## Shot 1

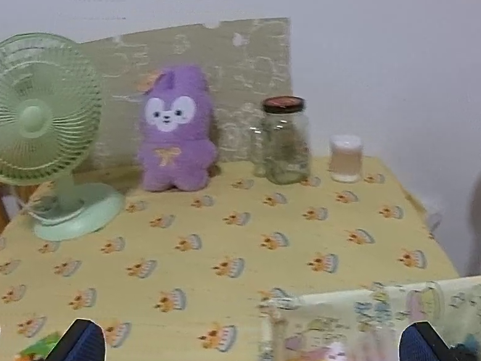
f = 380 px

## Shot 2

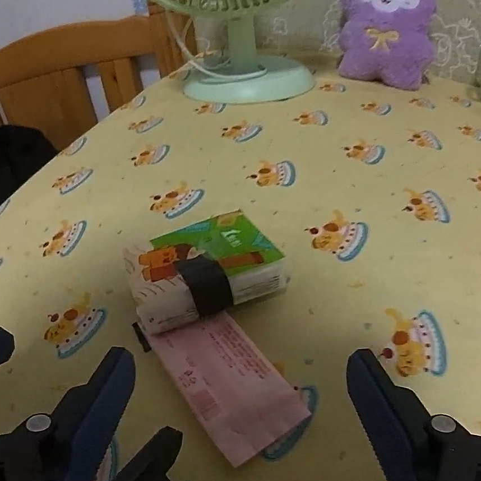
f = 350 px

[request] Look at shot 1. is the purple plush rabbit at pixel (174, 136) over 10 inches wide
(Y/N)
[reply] N
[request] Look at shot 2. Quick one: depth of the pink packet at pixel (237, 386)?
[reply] about 5.4 inches
